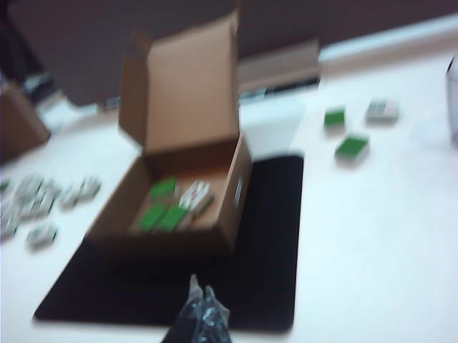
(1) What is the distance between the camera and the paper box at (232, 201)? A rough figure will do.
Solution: About 0.43 m.
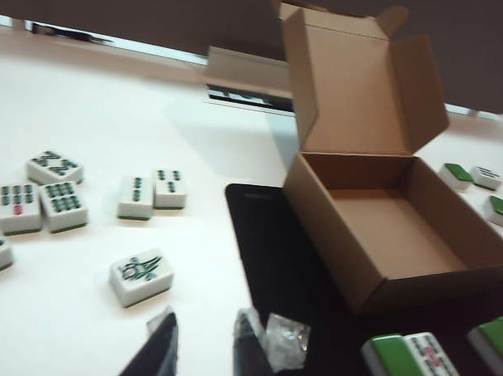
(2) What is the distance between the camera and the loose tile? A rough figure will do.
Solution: About 0.31 m.
